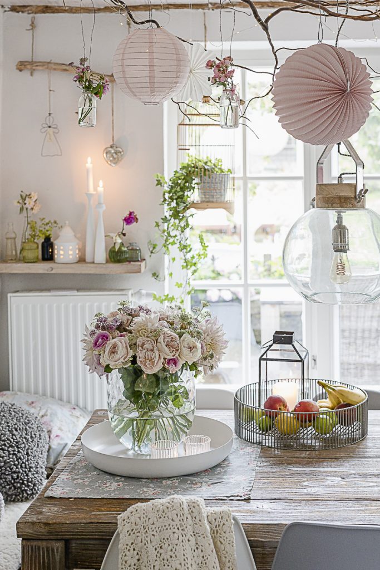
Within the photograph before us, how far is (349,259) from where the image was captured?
4.63ft

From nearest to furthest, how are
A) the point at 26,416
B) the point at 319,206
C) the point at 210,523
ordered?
the point at 210,523, the point at 319,206, the point at 26,416

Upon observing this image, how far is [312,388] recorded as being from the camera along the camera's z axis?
236 cm

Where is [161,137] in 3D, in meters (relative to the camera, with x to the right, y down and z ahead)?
(-0.14, -0.74, 3.21)

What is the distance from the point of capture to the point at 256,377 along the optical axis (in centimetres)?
348

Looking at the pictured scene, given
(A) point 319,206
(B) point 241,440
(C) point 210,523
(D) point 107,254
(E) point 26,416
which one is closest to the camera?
(C) point 210,523

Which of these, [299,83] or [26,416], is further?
[26,416]

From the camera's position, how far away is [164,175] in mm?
3277

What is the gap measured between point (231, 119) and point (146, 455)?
1.05m

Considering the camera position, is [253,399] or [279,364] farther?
[279,364]

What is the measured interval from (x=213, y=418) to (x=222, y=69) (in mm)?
1136

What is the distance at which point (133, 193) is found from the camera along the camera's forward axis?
10.6ft

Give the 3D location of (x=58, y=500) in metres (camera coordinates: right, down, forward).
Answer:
(-0.32, 0.51, 1.53)

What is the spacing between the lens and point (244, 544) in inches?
50.8

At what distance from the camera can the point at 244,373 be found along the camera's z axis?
11.4ft

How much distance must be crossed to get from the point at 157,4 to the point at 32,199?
1.14 m

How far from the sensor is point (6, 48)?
3186mm

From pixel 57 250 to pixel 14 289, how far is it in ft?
1.20

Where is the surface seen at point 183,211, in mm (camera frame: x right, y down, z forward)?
(-33, -363, 3158)

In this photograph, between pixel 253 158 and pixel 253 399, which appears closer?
pixel 253 399

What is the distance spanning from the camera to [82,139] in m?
3.22

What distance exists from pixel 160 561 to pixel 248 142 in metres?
2.51

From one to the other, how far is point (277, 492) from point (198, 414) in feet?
2.36
